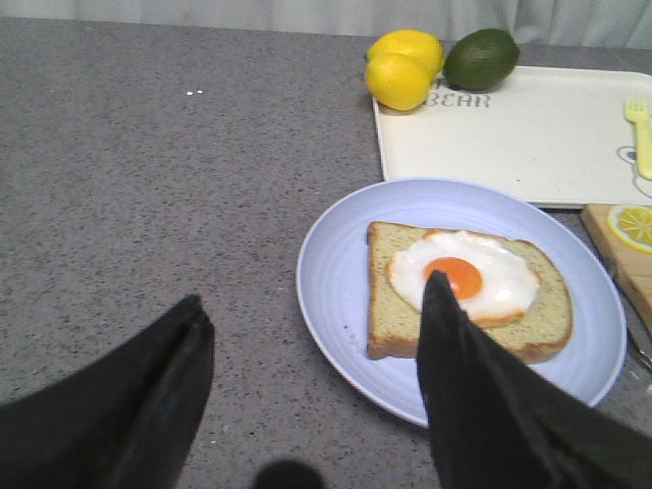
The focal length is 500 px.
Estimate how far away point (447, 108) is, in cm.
57.4
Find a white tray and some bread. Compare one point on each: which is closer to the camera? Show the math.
White tray: at (546, 138), depth ~ 54.1 cm
Bread: at (537, 335), depth ~ 33.4 cm
Compare the depths: 33.4 < 54.1
Closer to the camera: bread
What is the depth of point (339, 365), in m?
0.30
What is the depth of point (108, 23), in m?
0.69
